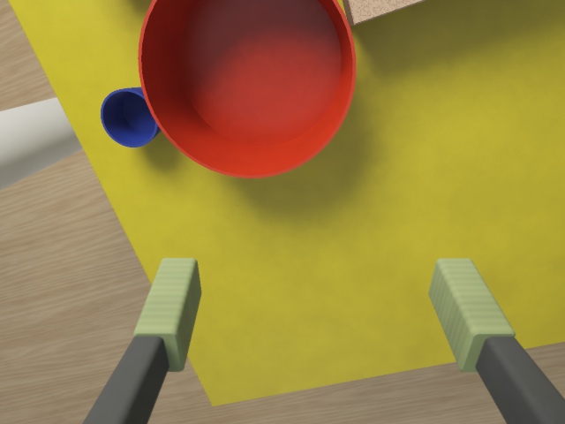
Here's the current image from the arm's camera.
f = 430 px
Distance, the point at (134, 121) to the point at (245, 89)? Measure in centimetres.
9.0
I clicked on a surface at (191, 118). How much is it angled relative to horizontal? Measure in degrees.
86
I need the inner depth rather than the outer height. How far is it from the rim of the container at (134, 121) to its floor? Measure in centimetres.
2.9
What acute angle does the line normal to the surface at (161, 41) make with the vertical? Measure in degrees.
87
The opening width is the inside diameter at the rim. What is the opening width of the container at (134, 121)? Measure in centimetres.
3.8
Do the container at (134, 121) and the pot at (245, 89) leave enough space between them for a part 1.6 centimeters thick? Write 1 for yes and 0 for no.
0
